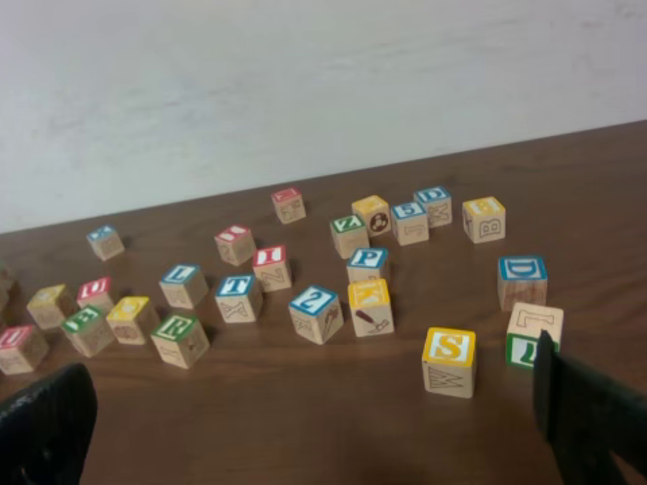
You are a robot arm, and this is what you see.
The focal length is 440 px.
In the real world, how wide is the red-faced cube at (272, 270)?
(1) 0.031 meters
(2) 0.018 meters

1

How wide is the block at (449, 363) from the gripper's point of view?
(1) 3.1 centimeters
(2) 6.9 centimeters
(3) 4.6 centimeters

1

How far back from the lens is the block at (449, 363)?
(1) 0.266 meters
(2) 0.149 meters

1

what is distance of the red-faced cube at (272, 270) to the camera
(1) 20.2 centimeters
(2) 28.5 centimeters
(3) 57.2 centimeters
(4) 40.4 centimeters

4

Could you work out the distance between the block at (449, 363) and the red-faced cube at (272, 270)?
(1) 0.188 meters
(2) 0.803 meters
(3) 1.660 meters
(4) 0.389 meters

1

